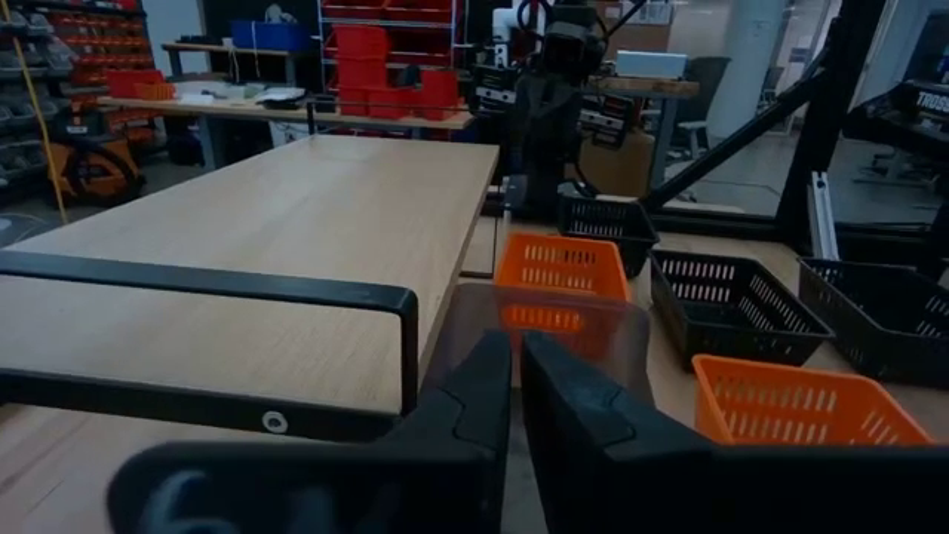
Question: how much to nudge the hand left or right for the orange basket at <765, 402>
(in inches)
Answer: Probably 7.3 inches right.

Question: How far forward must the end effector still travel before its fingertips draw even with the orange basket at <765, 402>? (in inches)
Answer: The orange basket at <765, 402> is 7.0 inches ahead.

